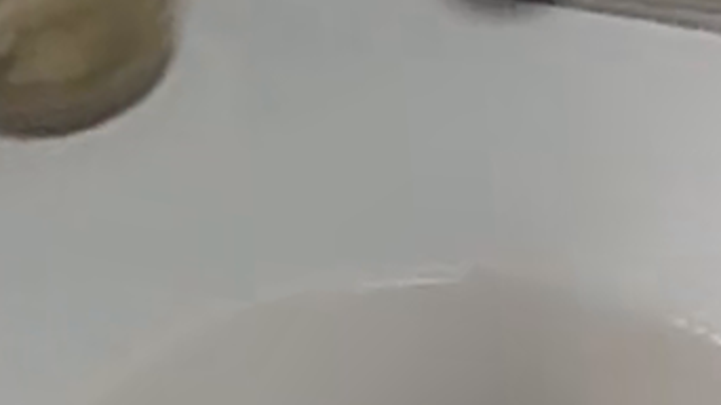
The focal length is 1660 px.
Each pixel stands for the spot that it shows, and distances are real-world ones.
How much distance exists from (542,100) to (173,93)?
14.2 cm

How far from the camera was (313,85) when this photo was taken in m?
0.637

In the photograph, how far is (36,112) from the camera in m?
0.599

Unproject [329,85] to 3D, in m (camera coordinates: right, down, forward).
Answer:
(-0.012, -0.045, 0.638)

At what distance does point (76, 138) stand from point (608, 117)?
202 millimetres

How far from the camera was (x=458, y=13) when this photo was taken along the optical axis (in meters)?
0.651

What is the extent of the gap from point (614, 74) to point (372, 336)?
170 millimetres

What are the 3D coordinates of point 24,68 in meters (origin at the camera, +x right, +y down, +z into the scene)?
(-0.122, -0.049, 0.605)

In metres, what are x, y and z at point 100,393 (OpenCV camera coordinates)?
(-0.083, 0.061, 0.531)

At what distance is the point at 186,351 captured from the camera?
0.542 m

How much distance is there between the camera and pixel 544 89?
643 millimetres

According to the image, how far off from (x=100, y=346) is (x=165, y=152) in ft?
0.334

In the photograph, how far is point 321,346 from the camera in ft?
1.768

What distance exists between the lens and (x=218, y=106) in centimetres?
62.9

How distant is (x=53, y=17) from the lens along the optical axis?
0.599 metres

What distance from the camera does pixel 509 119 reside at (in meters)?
0.638
